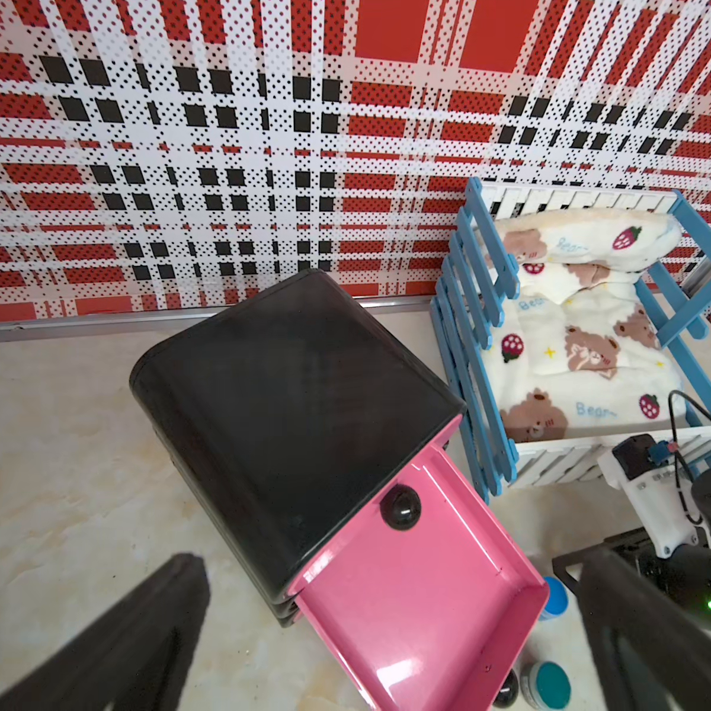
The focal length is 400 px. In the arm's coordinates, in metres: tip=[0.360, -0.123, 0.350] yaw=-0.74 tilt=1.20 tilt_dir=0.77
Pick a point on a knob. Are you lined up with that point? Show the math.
Knob: pixel (400, 505)
Spot straight below the gripper: (329, 686)
Gap right in the picture ≈ 0.036 m
Gap up in the picture ≈ 0.087 m
Picture right, in the arm's axes = (cos(yaw), sin(yaw)) = (cos(-0.74), sin(-0.74)) = (0.738, -0.674)
Picture up, in the arm's axes = (-sin(yaw), cos(yaw)) = (0.674, 0.738)
Move = gap right · picture right + gap up · picture up = 0.036 · (0.738, -0.674) + 0.087 · (0.674, 0.738) = (0.085, 0.040) m
Goal = tip + move = (0.360, -0.123) + (0.085, 0.040) = (0.445, -0.083) m
Length of the move = √(0.085² + 0.040²) = 0.094 m
Lined up (within 0.02 m)? 0.094 ≥ 0.02, so no
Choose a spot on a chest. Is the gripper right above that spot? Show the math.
Chest: pixel (294, 394)
Spot straight below the gripper: (329, 686)
Gap right in the picture ≈ -0.048 m
Gap up in the picture ≈ 0.149 m
Picture right, in the arm's axes = (cos(yaw), sin(yaw)) = (cos(-0.74), sin(-0.74)) = (0.738, -0.674)
Picture up, in the arm's axes = (-sin(yaw), cos(yaw)) = (0.674, 0.738)
Move = gap right · picture right + gap up · picture up = -0.048 · (0.738, -0.674) + 0.149 · (0.674, 0.738) = (0.065, 0.142) m
Goal = tip + move = (0.360, -0.123) + (0.065, 0.142) = (0.425, 0.019) m
Length of the move = √(0.065² + 0.142²) = 0.156 m
Lined up (within 0.02 m)? 0.156 ≥ 0.02, so no
